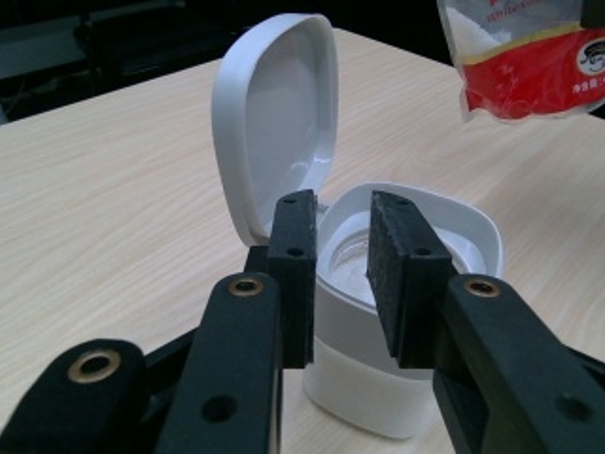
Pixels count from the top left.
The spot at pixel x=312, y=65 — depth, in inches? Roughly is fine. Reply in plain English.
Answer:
The distance between the lens and the spot at pixel x=312, y=65 is 7 in.
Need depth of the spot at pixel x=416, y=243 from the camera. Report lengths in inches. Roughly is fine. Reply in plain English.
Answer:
The depth of the spot at pixel x=416, y=243 is 3 in.
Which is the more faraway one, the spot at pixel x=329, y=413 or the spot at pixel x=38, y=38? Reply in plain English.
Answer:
Given the spot at pixel x=329, y=413 and the spot at pixel x=38, y=38, the farther one from the lens is the spot at pixel x=38, y=38.
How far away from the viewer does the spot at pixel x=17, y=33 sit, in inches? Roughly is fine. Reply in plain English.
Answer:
The spot at pixel x=17, y=33 lies at roughly 53 in from the camera.
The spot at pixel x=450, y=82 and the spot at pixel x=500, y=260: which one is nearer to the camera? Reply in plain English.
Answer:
Comparing the spot at pixel x=450, y=82 and the spot at pixel x=500, y=260, the smaller distance from the camera belongs to the spot at pixel x=500, y=260.
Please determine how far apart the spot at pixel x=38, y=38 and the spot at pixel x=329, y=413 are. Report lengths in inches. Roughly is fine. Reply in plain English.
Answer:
The spot at pixel x=38, y=38 and the spot at pixel x=329, y=413 are 63 in apart.
